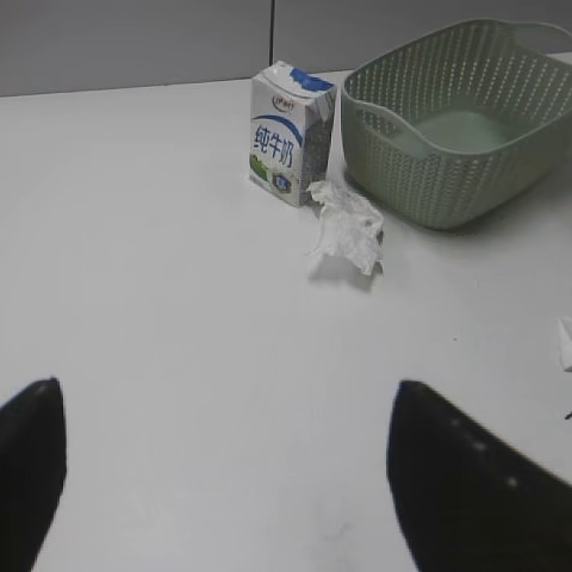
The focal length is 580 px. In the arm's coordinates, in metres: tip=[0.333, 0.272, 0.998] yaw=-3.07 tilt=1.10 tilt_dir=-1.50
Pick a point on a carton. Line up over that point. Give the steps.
Carton: pixel (290, 134)
Spot straight below the gripper: below the image
Gap right in the image ≈ 0.061 m
Gap up in the image ≈ 0.359 m
Image right, in the arm's axes = (cos(yaw), sin(yaw)) = (cos(-3.07), sin(-3.07)) = (-0.997, -0.072)
Image up, in the arm's axes = (-sin(yaw), cos(yaw)) = (0.072, -0.997)
Move = gap right × image right + gap up × image up = 0.061 × (-0.997, -0.072) + 0.359 × (0.072, -0.997) = (-0.035, -0.362) m
Goal = tip + move = (0.333, 0.272) + (-0.035, -0.362) = (0.298, -0.090) m
Length of the move = √((-0.035)² + (-0.362)²) = 0.364 m
Lined up before moving (within 0.02 m)? 0.364 ≥ 0.02, so no
